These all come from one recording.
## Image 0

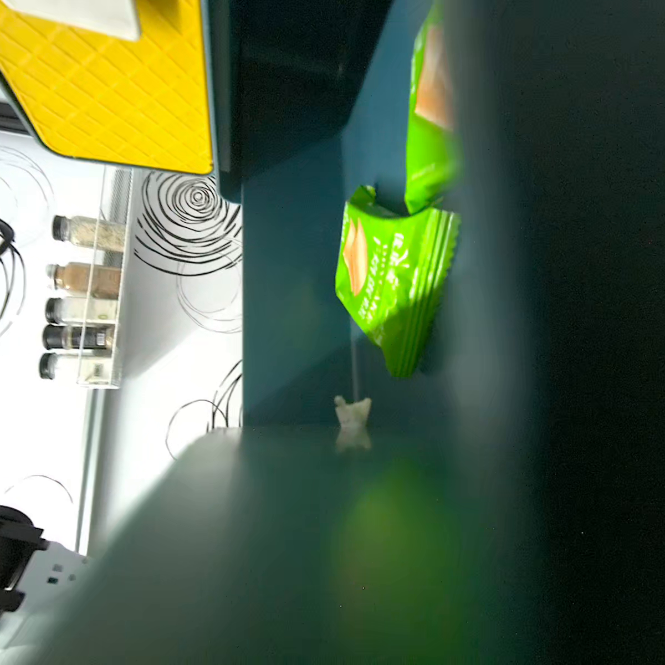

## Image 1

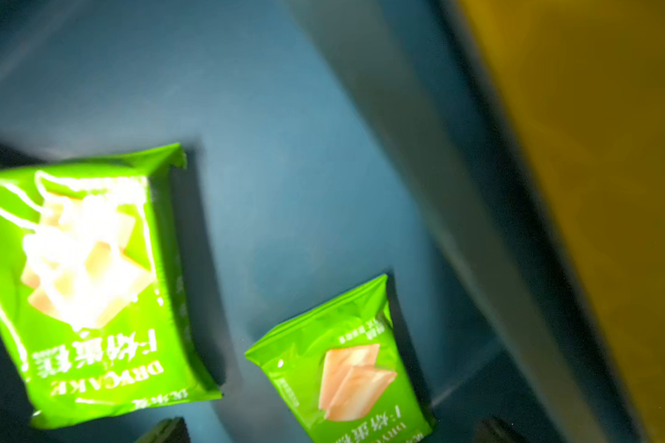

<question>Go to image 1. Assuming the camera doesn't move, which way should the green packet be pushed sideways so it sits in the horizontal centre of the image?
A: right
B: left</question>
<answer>A</answer>
